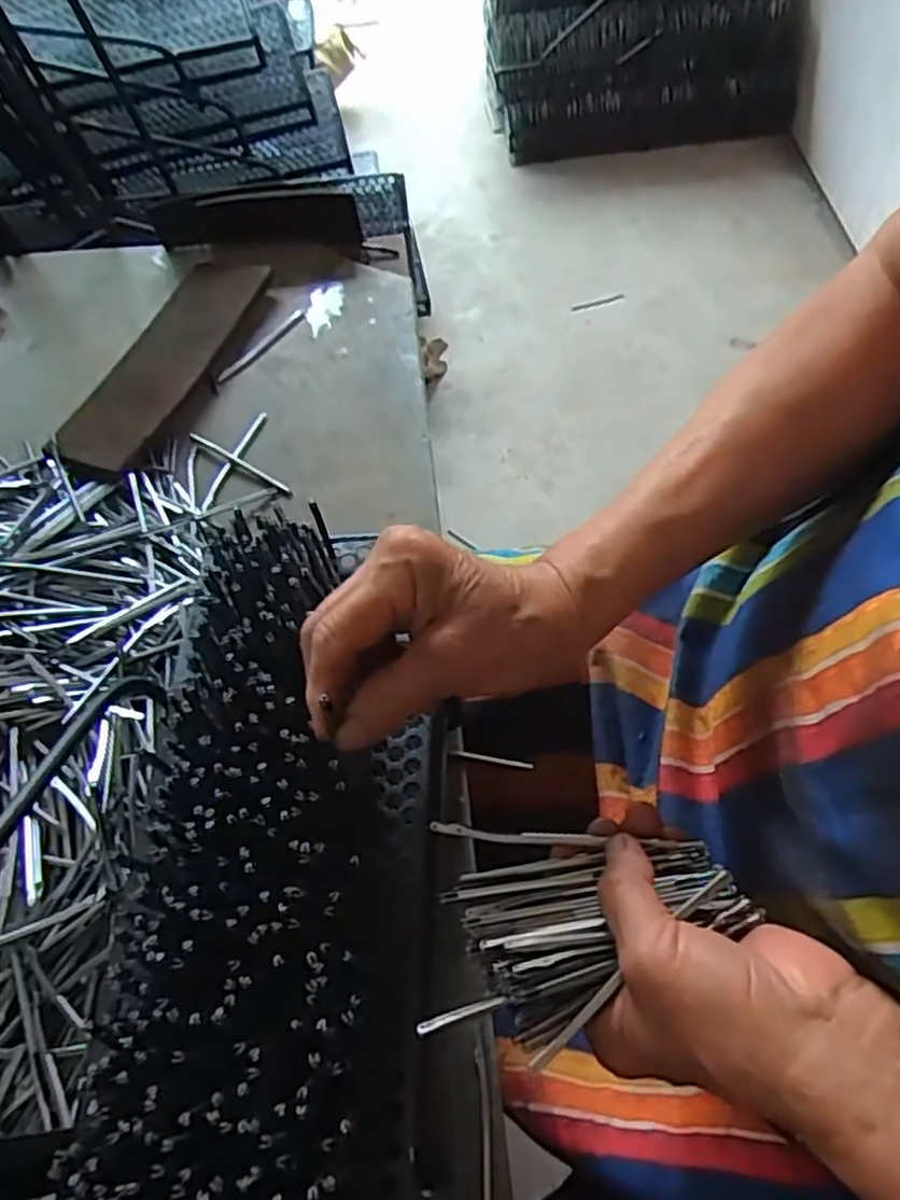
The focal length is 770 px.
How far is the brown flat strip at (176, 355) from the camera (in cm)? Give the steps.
Endpoints: (251, 266), (84, 467)
Real span ≈ 22.1 cm
Span in the image = √((251 - 84)² + (467 - 266)²) = 261 px
Distance = focal length × real span / span in the image = 770 × 22.1 / 261 = 65.2 cm
